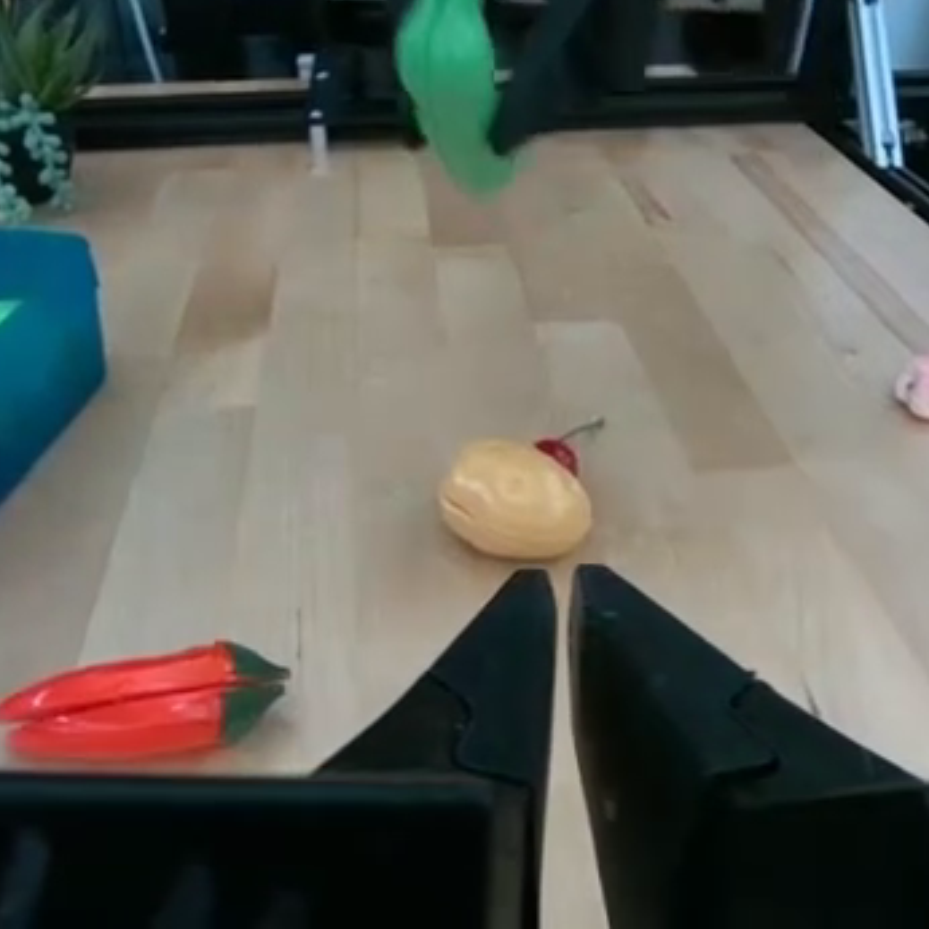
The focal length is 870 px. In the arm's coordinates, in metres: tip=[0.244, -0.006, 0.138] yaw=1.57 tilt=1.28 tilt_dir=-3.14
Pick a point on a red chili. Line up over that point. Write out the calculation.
Red chili: pixel (135, 686)
Going straight down, the gripper lands: below the picture
Gap right in the picture ~ -0.110 m
Gap up in the picture ~ 0.083 m
Picture right, in the arm's axes = (cos(yaw), sin(yaw)) = (cos(1.57), sin(1.57)) = (0.001, 1.000)
Picture up, in the arm's axes = (-sin(yaw), cos(yaw)) = (-1.000, 0.001)
Move = gap right * picture right + gap up * picture up = -0.110 * (0.001, 1.000) + 0.083 * (-1.000, 0.001) = (-0.083, -0.110) m
Target = tip + move = (0.244, -0.006) + (-0.083, -0.110) = (0.161, -0.116) m
Length of the move = sqrt((-0.083)**2 + (-0.110)**2) = 0.138 m
Lined up before moving (within 0.02 m)? 0.138 >= 0.02, so no
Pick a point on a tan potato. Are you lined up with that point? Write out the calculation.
Tan potato: pixel (514, 500)
Going straight down, the gripper lands: below the picture
Gap right in the picture ~ 0.000 m
Gap up in the picture ~ 0.162 m
Picture right, in the arm's axes = (cos(yaw), sin(yaw)) = (cos(1.57), sin(1.57)) = (0.001, 1.000)
Picture up, in the arm's axes = (-sin(yaw), cos(yaw)) = (-1.000, 0.001)
Move = gap right * picture right + gap up * picture up = 0.000 * (0.001, 1.000) + 0.162 * (-1.000, 0.001) = (-0.162, 0.000) m
Target = tip + move = (0.244, -0.006) + (-0.162, 0.000) = (0.082, -0.006) m
Length of the move = sqrt((-0.162)**2 + 0.000**2) = 0.162 m
Lined up (within 0.02 m)? 0.162 >= 0.02, so no
